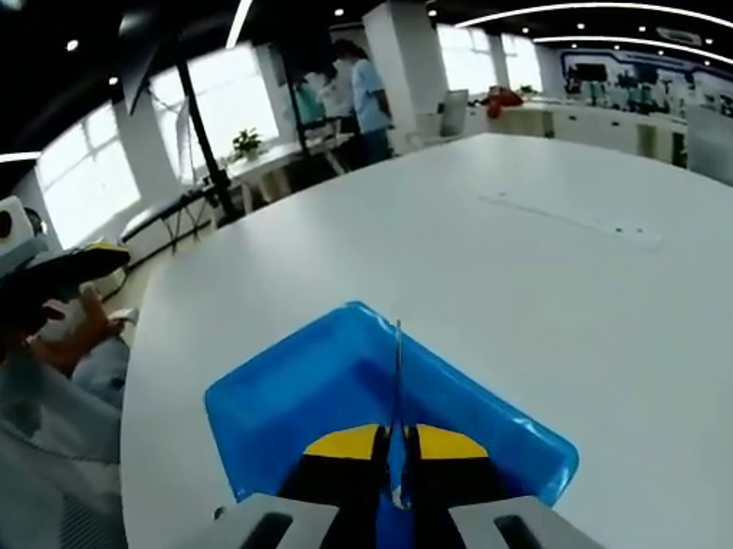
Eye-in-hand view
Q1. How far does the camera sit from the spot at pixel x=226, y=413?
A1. Approximately 0.155 m.

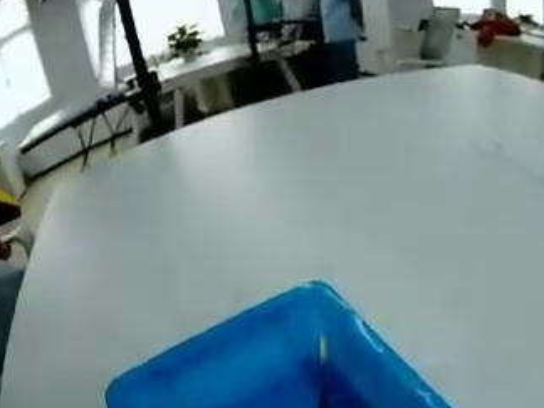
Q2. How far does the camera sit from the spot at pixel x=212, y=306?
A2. Approximately 0.247 m.

